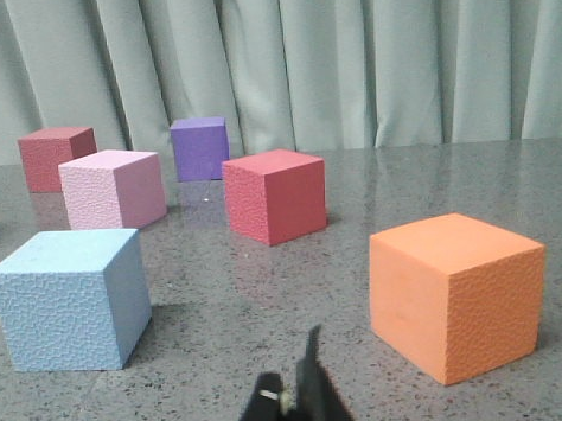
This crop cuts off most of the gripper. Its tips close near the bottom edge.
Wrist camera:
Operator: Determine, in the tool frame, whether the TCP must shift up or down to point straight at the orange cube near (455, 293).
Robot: Down
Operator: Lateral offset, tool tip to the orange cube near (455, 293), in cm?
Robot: 7 cm to the right
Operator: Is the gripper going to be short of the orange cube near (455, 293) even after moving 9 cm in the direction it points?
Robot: Yes
